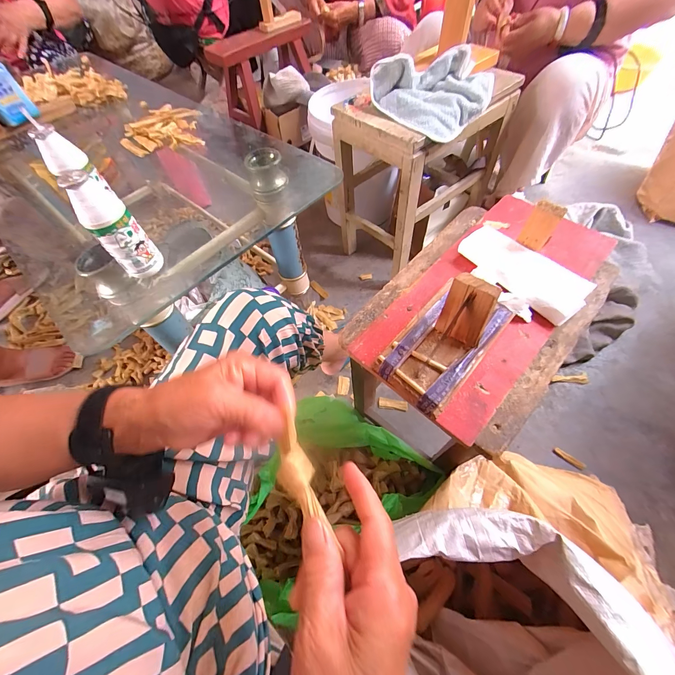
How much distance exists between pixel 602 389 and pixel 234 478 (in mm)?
871

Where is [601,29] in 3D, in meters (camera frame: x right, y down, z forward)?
(0.577, -0.673, 0.674)

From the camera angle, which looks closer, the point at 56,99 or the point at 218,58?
the point at 56,99

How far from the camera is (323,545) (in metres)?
0.185

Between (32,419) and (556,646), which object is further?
(556,646)

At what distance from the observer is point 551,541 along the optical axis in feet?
0.976

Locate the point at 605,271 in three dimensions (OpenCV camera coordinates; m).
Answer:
(0.362, -0.089, 0.415)

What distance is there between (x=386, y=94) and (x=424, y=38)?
0.385m

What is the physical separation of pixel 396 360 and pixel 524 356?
0.151m

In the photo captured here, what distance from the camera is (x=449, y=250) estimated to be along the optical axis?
43.6cm

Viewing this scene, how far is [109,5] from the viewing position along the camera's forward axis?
152.5 centimetres

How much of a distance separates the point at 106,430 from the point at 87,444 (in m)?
0.016

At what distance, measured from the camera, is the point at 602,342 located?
0.793 metres

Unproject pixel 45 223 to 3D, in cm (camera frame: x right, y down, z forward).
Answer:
(-91.5, -35.6, 96.4)

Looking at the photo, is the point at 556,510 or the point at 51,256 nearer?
the point at 556,510

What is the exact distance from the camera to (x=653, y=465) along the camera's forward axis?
0.667 m

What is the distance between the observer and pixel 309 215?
1201 millimetres

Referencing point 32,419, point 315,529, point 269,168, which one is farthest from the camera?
point 269,168

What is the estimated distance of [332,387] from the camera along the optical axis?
2.654 feet

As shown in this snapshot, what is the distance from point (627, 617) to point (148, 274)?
645 millimetres

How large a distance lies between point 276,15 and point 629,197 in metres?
1.384

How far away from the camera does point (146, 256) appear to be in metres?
0.419

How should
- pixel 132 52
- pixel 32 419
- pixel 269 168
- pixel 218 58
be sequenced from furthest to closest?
pixel 132 52 → pixel 218 58 → pixel 269 168 → pixel 32 419
